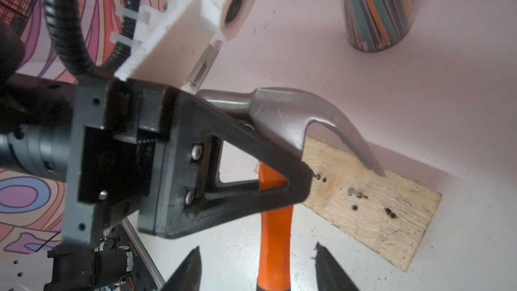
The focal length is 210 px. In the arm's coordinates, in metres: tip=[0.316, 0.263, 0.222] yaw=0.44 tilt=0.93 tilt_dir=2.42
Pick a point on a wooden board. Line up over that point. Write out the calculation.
Wooden board: pixel (393, 236)
Going straight down, the gripper lands at: (287, 252)
Offset right in the image ≈ 0.060 m
Offset up in the image ≈ 0.005 m
Image right, in the arm's axes = (cos(yaw), sin(yaw)) = (cos(0.44), sin(0.44)) = (0.905, 0.426)
Image up, in the arm's axes = (-sin(yaw), cos(yaw)) = (-0.426, 0.905)
Move = offset right * image right + offset up * image up = 0.060 * (0.905, 0.426) + 0.005 * (-0.426, 0.905) = (0.052, 0.030) m
Target = tip + move = (0.316, 0.263) + (0.052, 0.030) = (0.368, 0.293) m
Distance to move = sqrt(0.052^2 + 0.030^2) = 0.060 m
Lined up to begin with (within 0.02 m)? 0.060 >= 0.02, so no
